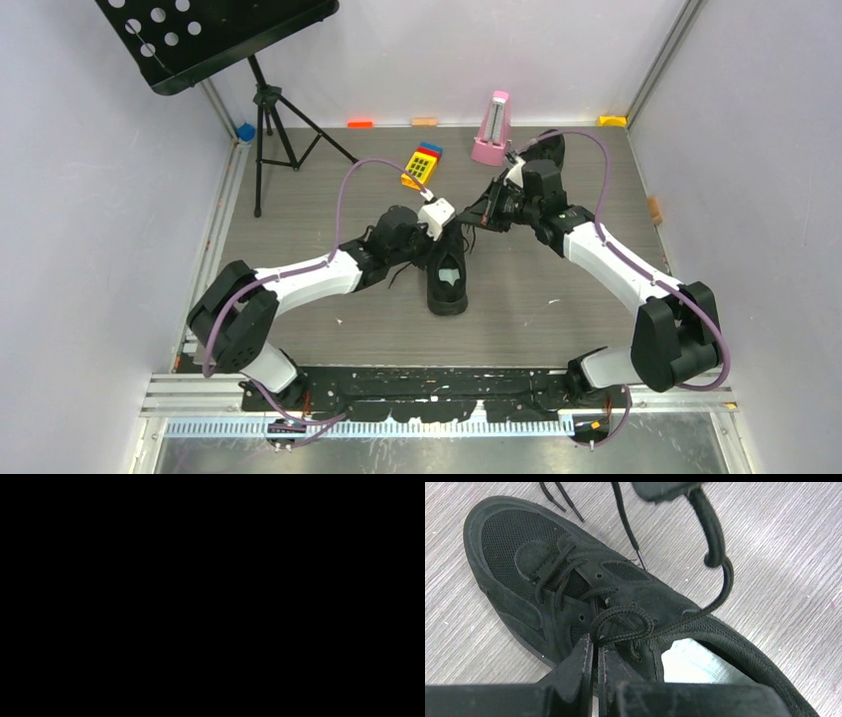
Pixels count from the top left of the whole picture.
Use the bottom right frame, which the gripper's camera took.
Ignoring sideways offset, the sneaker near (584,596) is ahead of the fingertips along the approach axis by 2.8 cm.
